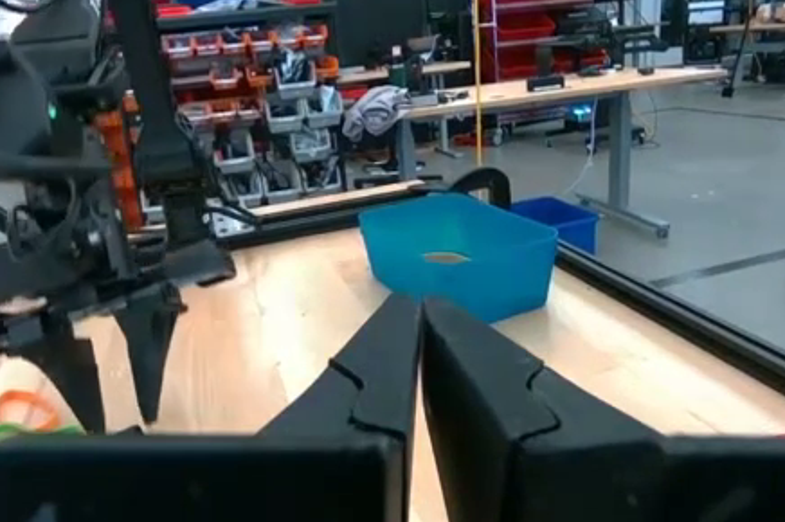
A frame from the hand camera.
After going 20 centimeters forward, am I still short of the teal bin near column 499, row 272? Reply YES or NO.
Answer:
YES
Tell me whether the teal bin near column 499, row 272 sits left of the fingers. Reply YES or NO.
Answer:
NO
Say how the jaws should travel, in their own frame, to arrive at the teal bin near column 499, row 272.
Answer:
10.8 centimeters right, then 15.9 centimeters down, then 34.2 centimeters forward
